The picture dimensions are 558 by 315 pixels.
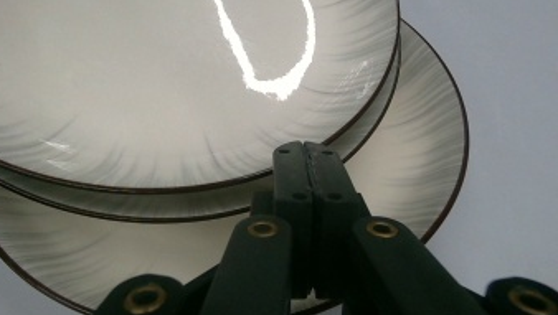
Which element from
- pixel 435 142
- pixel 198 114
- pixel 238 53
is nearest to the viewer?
pixel 435 142

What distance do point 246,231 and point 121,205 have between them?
4.8cm

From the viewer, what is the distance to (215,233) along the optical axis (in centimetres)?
11.5

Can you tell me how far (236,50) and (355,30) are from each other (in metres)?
0.058

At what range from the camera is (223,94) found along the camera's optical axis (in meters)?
0.165

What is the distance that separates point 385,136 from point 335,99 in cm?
2.8

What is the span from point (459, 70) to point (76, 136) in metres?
0.193

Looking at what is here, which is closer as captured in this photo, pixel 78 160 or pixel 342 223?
pixel 342 223

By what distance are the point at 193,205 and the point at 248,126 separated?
0.186ft

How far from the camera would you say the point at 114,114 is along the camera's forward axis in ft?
0.477

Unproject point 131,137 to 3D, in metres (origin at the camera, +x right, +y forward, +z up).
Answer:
(-0.058, 0.139, 0.008)

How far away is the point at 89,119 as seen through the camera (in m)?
0.140

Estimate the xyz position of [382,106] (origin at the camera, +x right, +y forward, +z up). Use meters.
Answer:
(0.043, 0.151, 0.021)

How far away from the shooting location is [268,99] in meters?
0.166

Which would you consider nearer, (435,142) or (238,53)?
(435,142)

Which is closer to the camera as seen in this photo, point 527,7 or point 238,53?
point 238,53

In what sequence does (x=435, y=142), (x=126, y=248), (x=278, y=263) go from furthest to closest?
(x=435, y=142) > (x=126, y=248) > (x=278, y=263)

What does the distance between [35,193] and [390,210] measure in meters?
0.105

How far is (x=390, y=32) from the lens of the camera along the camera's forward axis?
0.529 feet

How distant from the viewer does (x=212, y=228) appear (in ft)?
0.382

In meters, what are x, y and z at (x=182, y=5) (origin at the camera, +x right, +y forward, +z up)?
(-0.048, 0.178, 0.075)

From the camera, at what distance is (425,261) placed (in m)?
0.062

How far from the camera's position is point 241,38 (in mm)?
181
